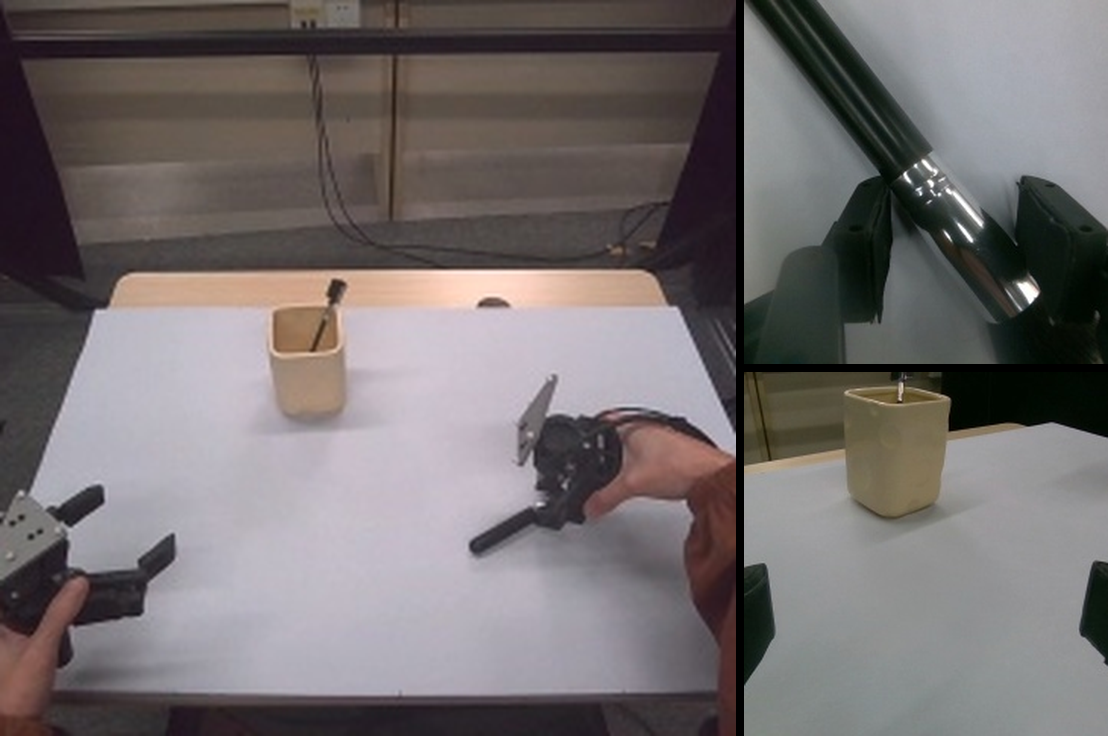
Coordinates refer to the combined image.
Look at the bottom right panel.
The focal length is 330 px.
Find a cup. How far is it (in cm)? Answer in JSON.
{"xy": [898, 456], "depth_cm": 28.9}
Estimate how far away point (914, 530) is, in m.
0.317
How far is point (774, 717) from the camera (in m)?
0.165
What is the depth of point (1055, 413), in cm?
119.1
